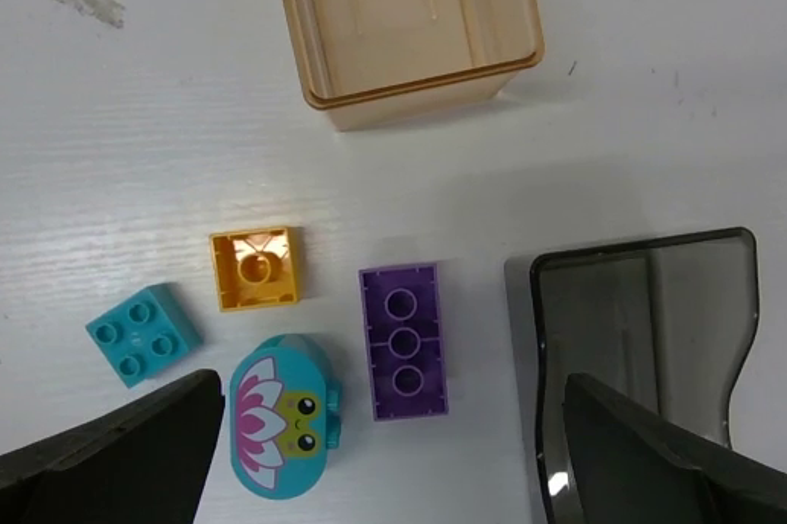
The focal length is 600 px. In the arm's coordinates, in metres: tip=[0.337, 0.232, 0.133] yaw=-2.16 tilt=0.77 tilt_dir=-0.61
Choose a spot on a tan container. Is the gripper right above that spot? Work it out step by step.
Tan container: at (402, 32)
Going straight down, the gripper lands at: (398, 332)
Gap right in the picture ~ 0.002 m
Gap up in the picture ~ 0.125 m
Picture right, in the arm's axes = (cos(yaw), sin(yaw)) = (cos(-2.16), sin(-2.16)) = (-0.556, -0.831)
Picture up, in the arm's axes = (-sin(yaw), cos(yaw)) = (0.831, -0.556)
Move = gap right * picture right + gap up * picture up = 0.002 * (-0.556, -0.831) + 0.125 * (0.831, -0.556) = (0.103, -0.071) m
Goal = tip + move = (0.337, 0.232) + (0.103, -0.071) = (0.440, 0.161) m
Distance to move = sqrt(0.103**2 + (-0.071)**2) = 0.125 m
Lined up (within 0.02 m)? 0.125 >= 0.02, so no
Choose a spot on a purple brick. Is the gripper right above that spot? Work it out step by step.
Purple brick: at (402, 313)
Going straight down, the gripper lands at: (398, 332)
Gap right in the picture ~ 0.002 m
Gap up in the picture ~ 0.008 m
Picture right, in the arm's axes = (cos(yaw), sin(yaw)) = (cos(-2.16), sin(-2.16)) = (-0.556, -0.831)
Picture up, in the arm's axes = (-sin(yaw), cos(yaw)) = (0.831, -0.556)
Move = gap right * picture right + gap up * picture up = 0.002 * (-0.556, -0.831) + 0.008 * (0.831, -0.556) = (0.006, -0.006) m
Goal = tip + move = (0.337, 0.232) + (0.006, -0.006) = (0.343, 0.226) m
Distance to move = sqrt(0.006**2 + (-0.006)**2) = 0.008 m
Lined up (within 0.02 m)? 0.008 < 0.02, so yes
